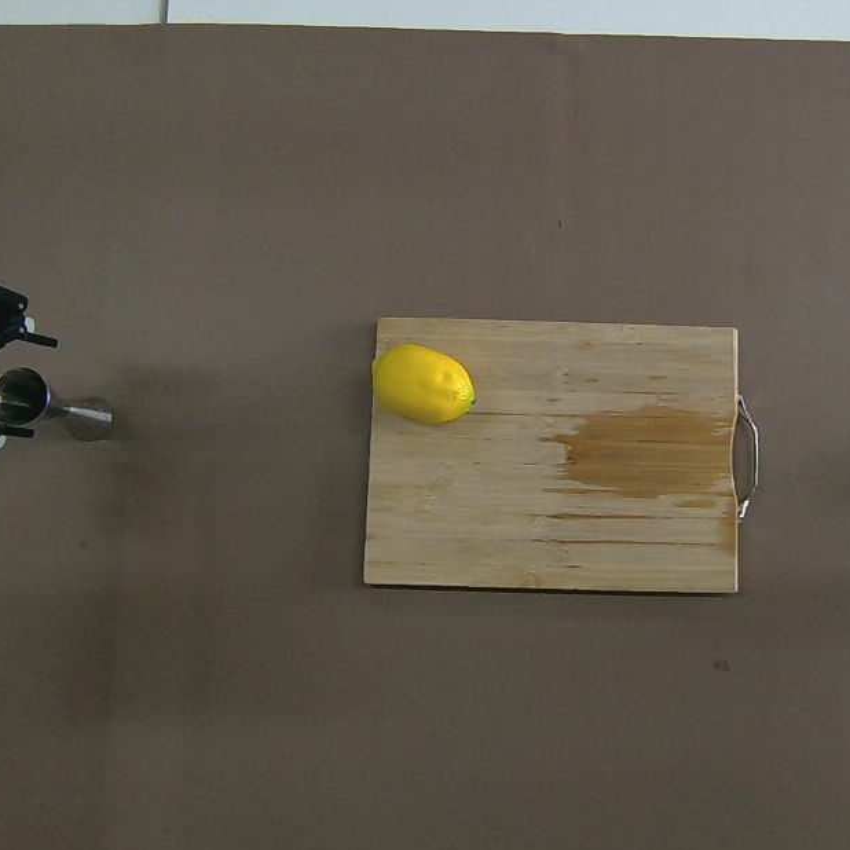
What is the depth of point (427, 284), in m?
0.892
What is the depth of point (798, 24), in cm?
93.7
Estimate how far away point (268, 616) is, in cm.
85.2
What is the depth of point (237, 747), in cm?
83.0
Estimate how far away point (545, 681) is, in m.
0.848
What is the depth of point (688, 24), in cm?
93.7
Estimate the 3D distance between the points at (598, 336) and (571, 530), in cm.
17.9
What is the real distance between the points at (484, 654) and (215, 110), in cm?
58.2
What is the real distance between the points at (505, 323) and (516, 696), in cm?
33.9
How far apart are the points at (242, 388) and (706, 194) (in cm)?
47.7
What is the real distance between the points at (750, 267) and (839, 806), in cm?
49.4
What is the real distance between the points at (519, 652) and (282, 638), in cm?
21.4
